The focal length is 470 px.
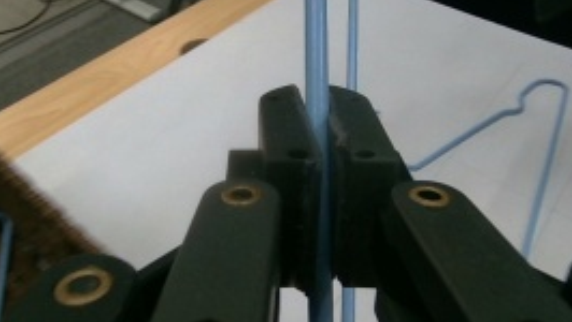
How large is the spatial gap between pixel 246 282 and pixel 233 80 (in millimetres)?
445

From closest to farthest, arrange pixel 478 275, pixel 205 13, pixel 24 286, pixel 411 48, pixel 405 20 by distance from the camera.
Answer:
1. pixel 478 275
2. pixel 24 286
3. pixel 411 48
4. pixel 405 20
5. pixel 205 13

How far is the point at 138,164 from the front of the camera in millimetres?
408

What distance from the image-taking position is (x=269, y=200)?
0.257ft

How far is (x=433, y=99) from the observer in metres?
0.47

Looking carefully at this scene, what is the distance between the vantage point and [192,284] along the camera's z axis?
0.196 feet

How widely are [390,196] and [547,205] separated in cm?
36.2

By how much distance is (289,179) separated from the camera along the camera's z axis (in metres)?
0.09

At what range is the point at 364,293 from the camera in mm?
329

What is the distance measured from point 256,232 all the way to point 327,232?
2.9cm

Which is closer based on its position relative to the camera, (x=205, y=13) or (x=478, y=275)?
(x=478, y=275)

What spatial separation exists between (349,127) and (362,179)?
0.01 meters

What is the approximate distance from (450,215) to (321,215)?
29 mm

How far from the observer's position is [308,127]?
0.327 feet

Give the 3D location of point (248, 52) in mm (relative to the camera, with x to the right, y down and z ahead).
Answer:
(-42, -122, 525)

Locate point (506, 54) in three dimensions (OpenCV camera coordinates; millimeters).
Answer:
(245, -118, 523)

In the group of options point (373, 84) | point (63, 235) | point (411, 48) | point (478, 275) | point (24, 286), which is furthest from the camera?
point (411, 48)

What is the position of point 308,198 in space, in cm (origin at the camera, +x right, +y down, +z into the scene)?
(0.4, 0.7, 8.7)

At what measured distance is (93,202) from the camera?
377mm

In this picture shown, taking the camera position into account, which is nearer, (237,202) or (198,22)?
(237,202)

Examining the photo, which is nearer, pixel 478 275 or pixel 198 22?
pixel 478 275

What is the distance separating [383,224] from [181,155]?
35.1 centimetres

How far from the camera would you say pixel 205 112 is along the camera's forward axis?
45.5 centimetres
